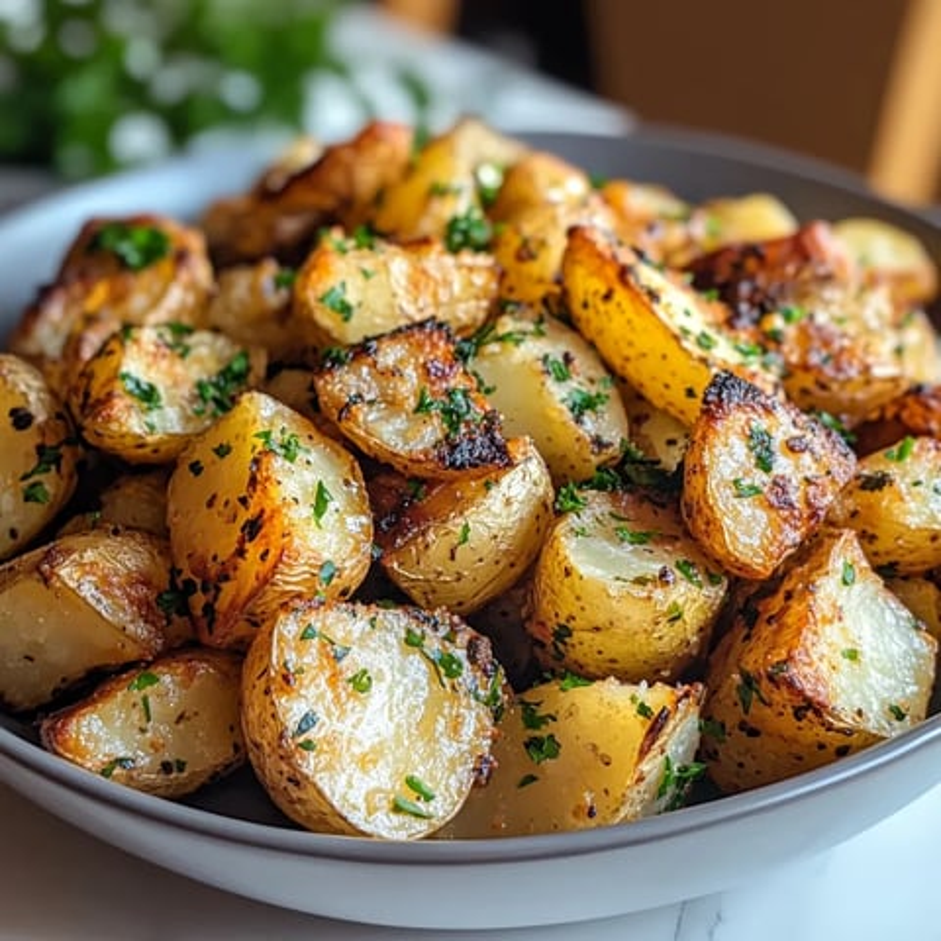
Prompt: Please tell me the depth of the spot at pixel column 451, row 455 as seen from the camera.
(A) 7.8 in (B) 13.8 in
Response: B

Prompt: Please tell me the depth of the garlic roast potato near column 369, row 716 as seen from the camera.
(A) 59.8 in (B) 27.7 in (C) 12.8 in
Response: C

Prompt: Please tell me the depth of the seasoned potato piece near column 585, row 759 as seen from the camera.
(A) 13.0 in (B) 1.7 in (C) 3.4 in (D) 6.6 in
Response: A

Prompt: Please tell me the depth of the spot at pixel column 863, row 722 as seen from the camera.
(A) 13.1 in (B) 20.0 in
Response: A

Prompt: Please tell me the depth of the spot at pixel column 387, row 520 as seen from the camera.
(A) 7.3 in (B) 3.8 in (C) 14.0 in
Response: C

Prompt: Please tell me the depth of the spot at pixel column 138, row 569 as seen from the camera.
(A) 20.3 in (B) 13.9 in (C) 9.6 in
Response: B

Prompt: Tell me the distance between the garlic roast potato near column 369, row 716 and the seasoned potato piece near column 585, row 759.
(A) 2.0 in (B) 1.3 in
Response: B

